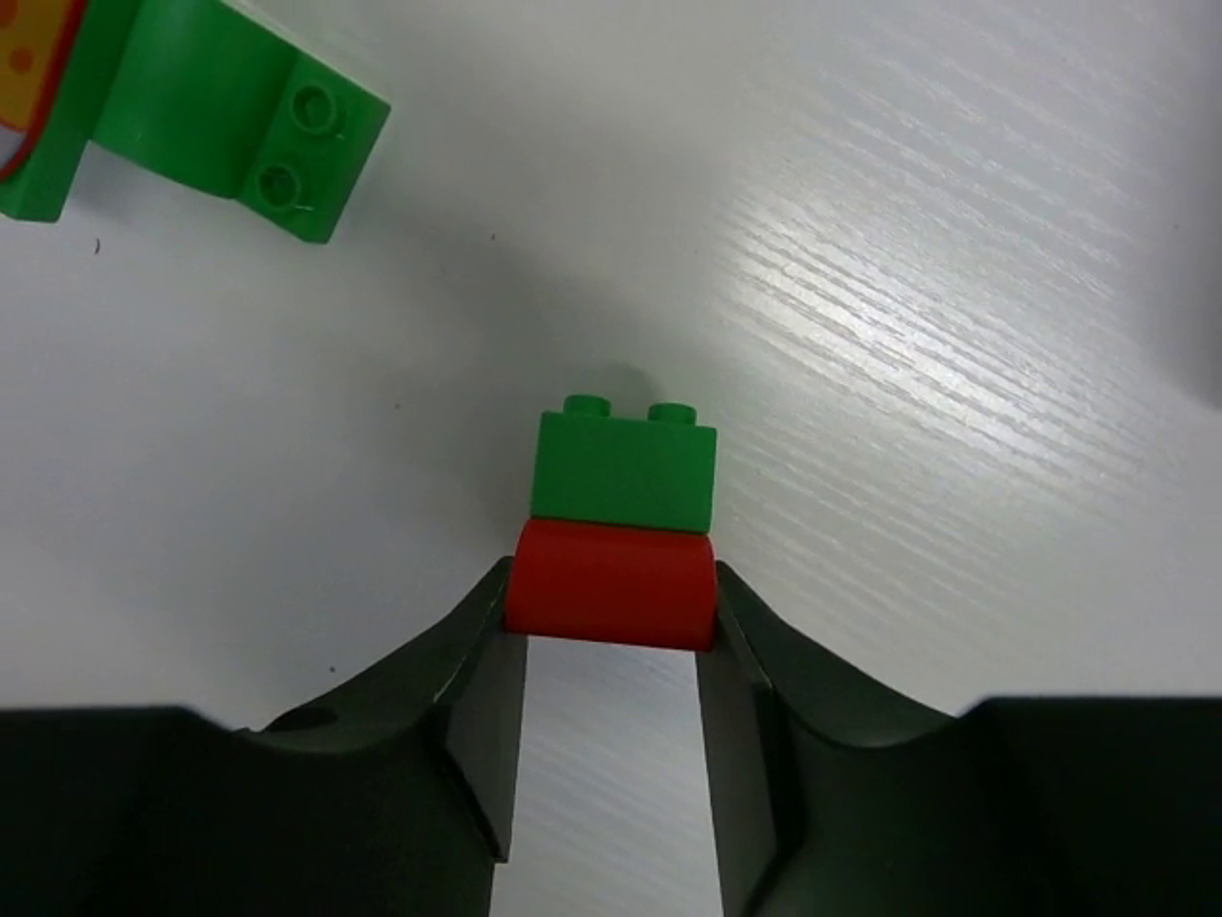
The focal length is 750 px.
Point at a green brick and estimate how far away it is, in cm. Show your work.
Pixel: (608, 469)
Edge pixels: (537, 454), (712, 471)
Apparent size = √((712 - 537)² + (471 - 454)²) = 176 px
Real size ≈ 3.1 cm
Depth = focal length · real size / apparent size = 750 · 3.1 / 176 = 13.2 cm
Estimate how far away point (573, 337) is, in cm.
15.8
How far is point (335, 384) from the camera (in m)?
0.164
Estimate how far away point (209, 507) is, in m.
0.173
